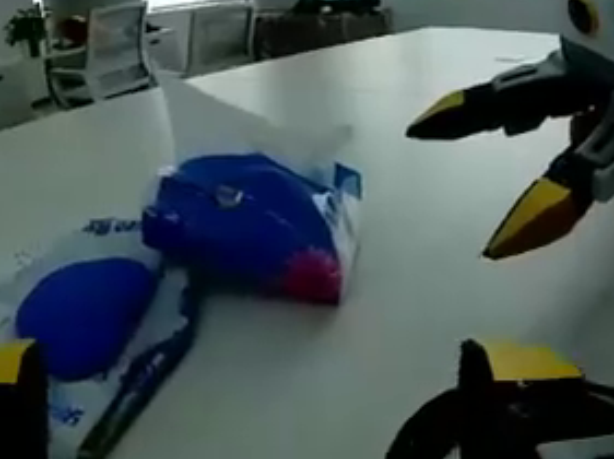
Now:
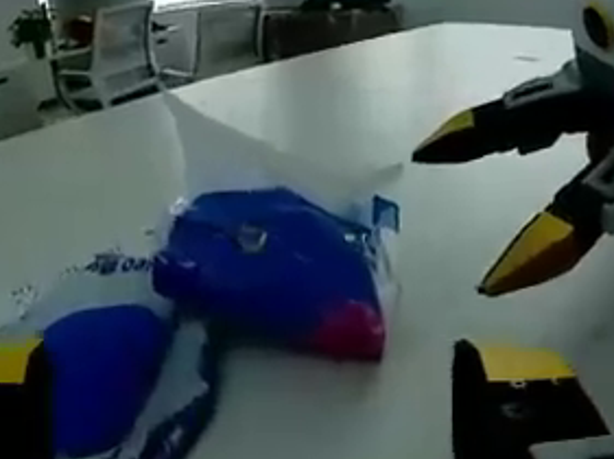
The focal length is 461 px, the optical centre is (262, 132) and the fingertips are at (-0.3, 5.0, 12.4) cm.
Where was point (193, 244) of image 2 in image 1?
[178, 200]
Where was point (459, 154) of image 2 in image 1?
[449, 131]
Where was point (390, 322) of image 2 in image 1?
[348, 271]
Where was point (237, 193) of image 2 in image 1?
[218, 157]
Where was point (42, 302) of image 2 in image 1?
[42, 258]
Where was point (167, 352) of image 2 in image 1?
[152, 296]
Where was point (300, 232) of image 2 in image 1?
[271, 191]
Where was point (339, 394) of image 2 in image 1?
[305, 329]
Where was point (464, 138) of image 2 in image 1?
[454, 117]
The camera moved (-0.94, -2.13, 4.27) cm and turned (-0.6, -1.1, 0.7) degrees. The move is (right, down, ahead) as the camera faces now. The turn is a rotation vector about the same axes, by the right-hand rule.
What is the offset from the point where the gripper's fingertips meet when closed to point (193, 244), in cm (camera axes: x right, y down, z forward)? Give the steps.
In image 1: (178, 200)
Lens distortion: small
Without the rotation = (178, 200) rotated by (0.6, 1.1, -0.7) degrees = (188, 196)
Parallax in y = 196 - 244 = -48 px
Pixels from centre = 196 - 132 = 64 px
Depth = (focal length * move down - pixels from centre * move ahead) / parallax = (461 * (-2.13) - 64 * 4.27) / (-48) = (-981.93 - 273.28) / (-48) = -1255.21 / (-48) = 26.2 cm
Right of the camera: about -4.1 cm
Down from the camera: about 6.6 cm
Offset = (right, down, depth) - fingertips = (-4.1, 6.6, 26.2) - (-0.3, 5.0, 12.4) = (-3.8, 1.6, 13.8) cm
Between the fingers? no
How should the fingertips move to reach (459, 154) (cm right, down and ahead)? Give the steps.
In image 1: (449, 131)
Lens distortion: too large to triangulate
Depth: about 27.8 cm
Right of the camera: about 12.7 cm
Down from the camera: about 1.4 cm
Offset = (right, down, depth) - fingertips = (12.7, 1.4, 27.8) - (-0.3, 5.0, 12.4) = (13.0, -3.6, 15.4) cm
Between the fingers? no
